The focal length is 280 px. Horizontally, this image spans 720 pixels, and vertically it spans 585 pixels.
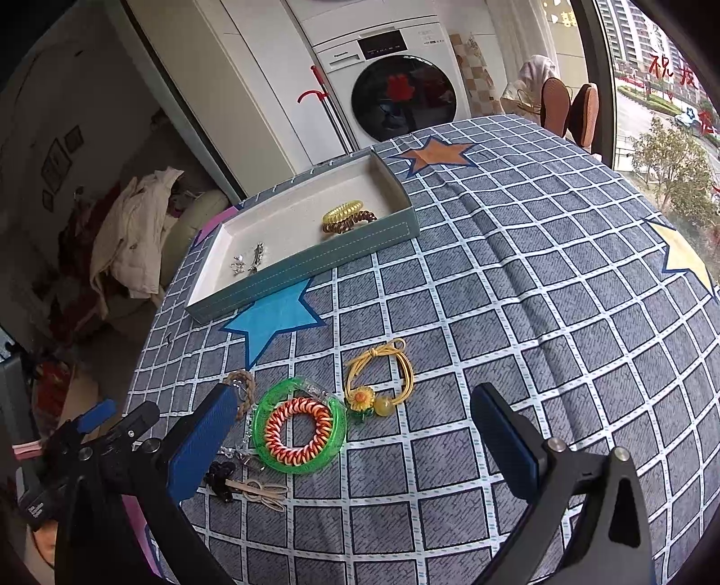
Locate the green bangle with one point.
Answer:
(299,428)

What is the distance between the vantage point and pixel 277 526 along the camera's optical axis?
0.143 m

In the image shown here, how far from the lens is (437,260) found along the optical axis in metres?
0.240

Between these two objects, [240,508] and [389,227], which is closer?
[240,508]

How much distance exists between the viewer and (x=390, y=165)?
0.401 m

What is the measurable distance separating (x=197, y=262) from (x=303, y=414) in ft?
1.375

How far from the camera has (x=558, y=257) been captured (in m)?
0.190

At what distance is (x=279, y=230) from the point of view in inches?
15.17

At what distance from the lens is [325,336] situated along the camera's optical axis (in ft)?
0.774

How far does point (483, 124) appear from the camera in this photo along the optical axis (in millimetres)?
405

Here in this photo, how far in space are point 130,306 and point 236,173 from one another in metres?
0.823

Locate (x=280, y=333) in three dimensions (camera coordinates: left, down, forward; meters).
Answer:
(0.069, 0.025, 0.258)

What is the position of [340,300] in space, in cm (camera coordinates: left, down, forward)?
(1.1, -0.6, 25.3)

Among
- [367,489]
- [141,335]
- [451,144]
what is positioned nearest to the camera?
[367,489]

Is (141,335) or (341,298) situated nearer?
(341,298)

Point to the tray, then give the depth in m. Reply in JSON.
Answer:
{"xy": [315, 266], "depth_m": 0.280}

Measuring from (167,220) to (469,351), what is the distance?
1295 mm

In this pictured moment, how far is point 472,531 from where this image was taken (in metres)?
0.106

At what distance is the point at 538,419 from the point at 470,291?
11.2cm
